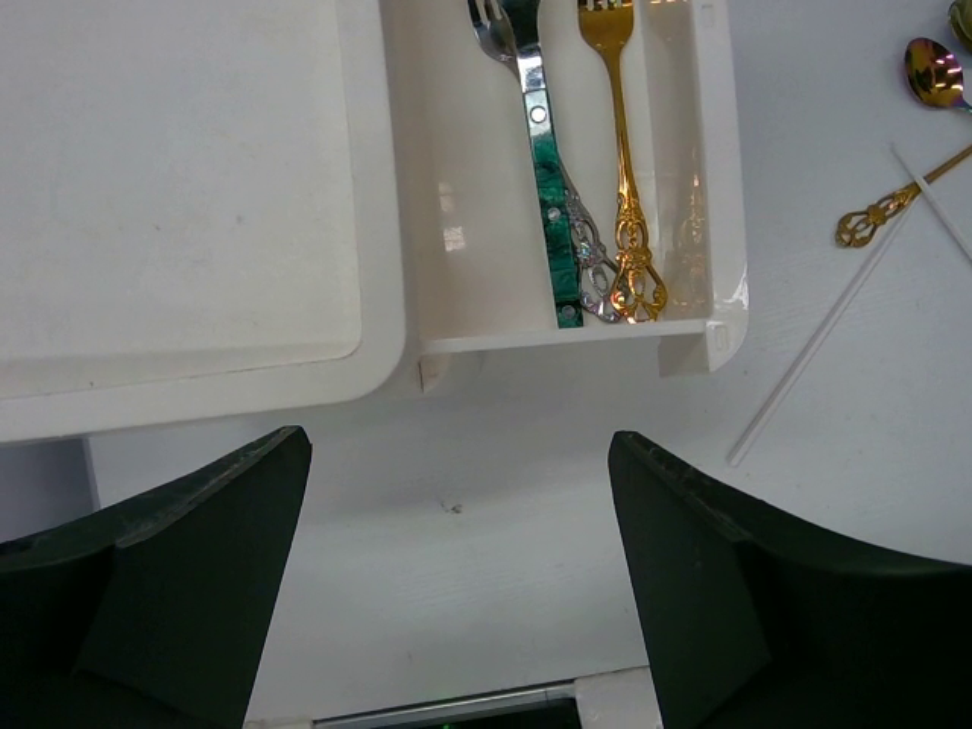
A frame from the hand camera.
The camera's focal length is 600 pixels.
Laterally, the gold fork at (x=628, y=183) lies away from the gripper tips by 7.4 centimetres to the right.
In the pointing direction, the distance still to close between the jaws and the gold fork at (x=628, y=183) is 16.3 centimetres.
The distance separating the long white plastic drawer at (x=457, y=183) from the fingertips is 17.7 centimetres.
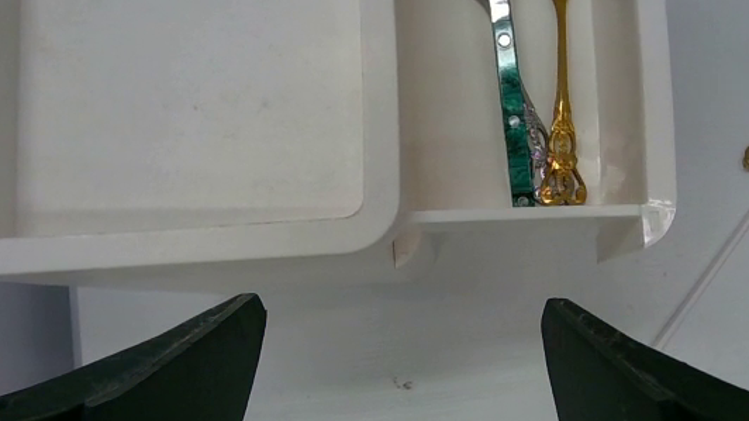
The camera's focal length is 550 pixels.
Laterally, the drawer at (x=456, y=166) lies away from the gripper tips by 2.4 centimetres to the right.
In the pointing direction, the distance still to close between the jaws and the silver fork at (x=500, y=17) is 21.9 centimetres.
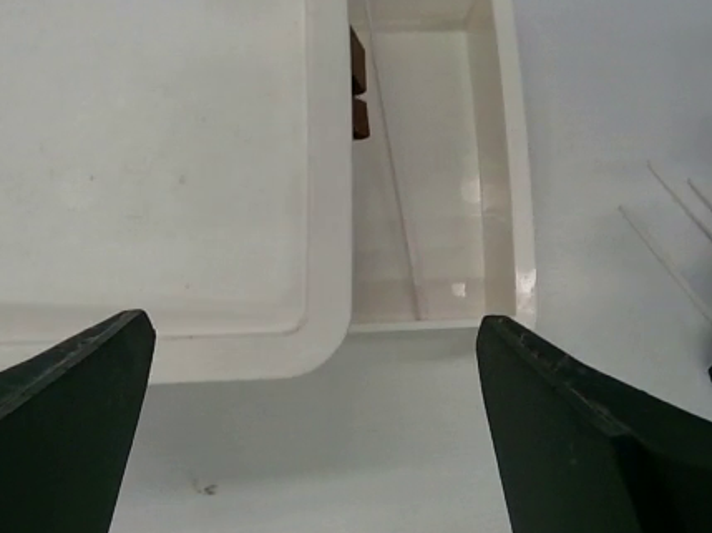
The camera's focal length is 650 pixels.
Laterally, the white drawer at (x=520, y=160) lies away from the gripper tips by 12.4 centimetres to the right.
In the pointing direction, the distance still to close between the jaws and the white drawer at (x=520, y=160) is 23.7 centimetres.
